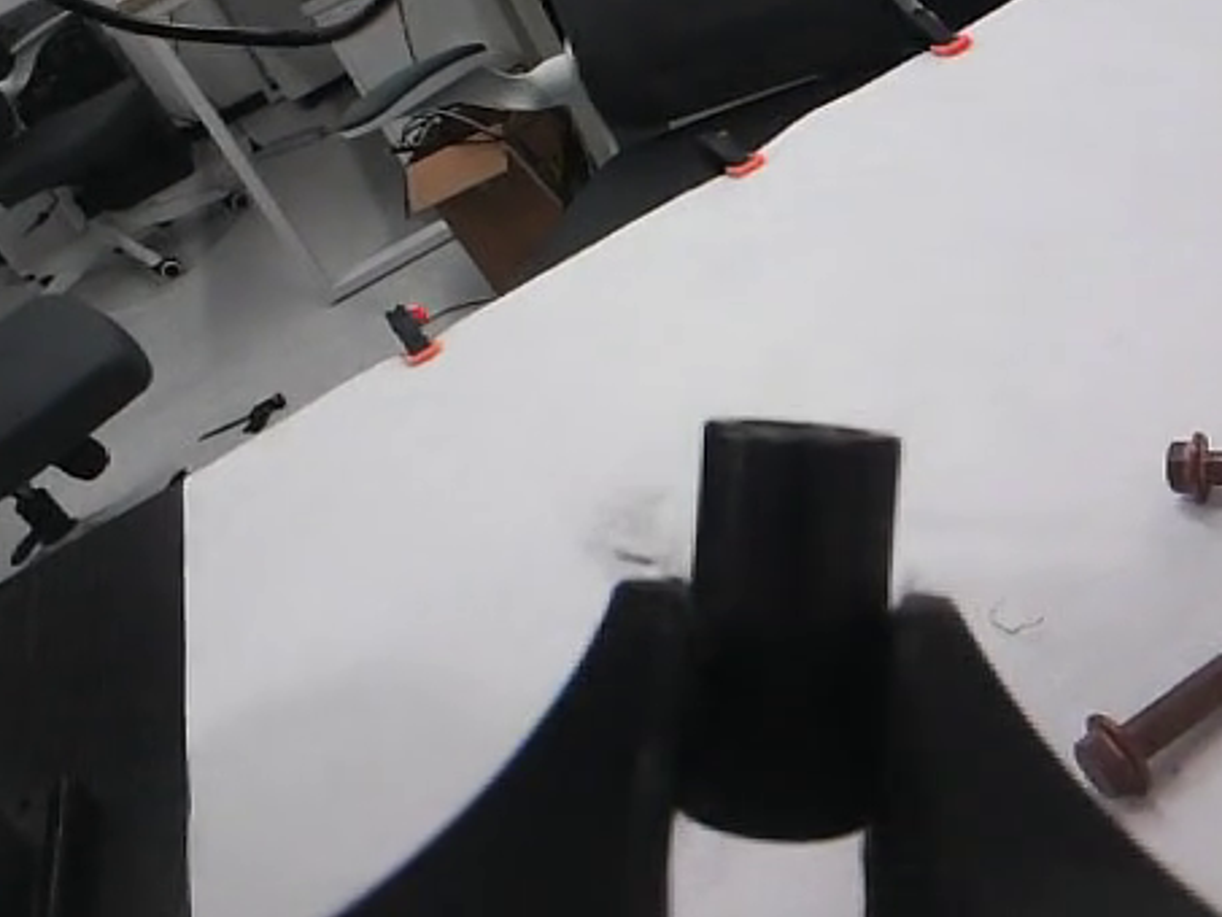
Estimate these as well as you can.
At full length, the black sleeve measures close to 0.034 m.
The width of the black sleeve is 0.016 m.
